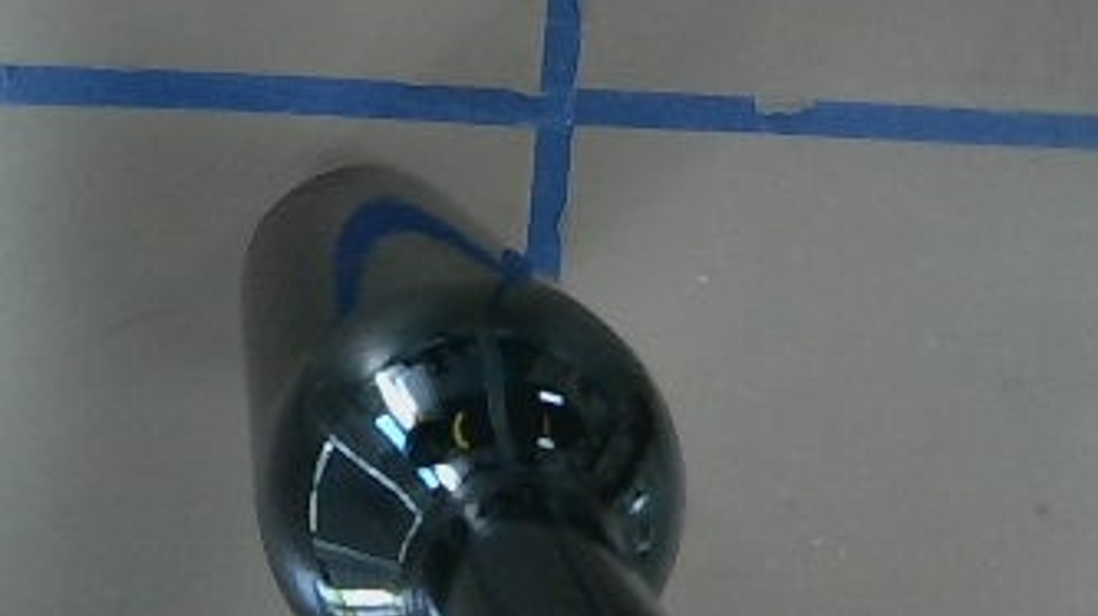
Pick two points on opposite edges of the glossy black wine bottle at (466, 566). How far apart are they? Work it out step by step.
Actual size ~ 6.6 cm
Edge pixels: (299, 615), (679, 505)
Size in the image = sqrt((679 - 299)**2 + (615 - 505)**2) = 396 px
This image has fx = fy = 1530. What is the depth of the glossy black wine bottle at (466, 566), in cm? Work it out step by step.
Distance = focal length * actual size / size in the image = 1530 * 6.6 / 396 = 25.5 cm
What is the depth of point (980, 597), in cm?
43.8
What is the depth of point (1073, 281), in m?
0.427
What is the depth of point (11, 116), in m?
0.387
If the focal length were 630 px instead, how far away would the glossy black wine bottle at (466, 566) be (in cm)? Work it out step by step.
Distance = focal length * actual size / size in the image = 630 * 6.6 / 396 = 10.5 cm
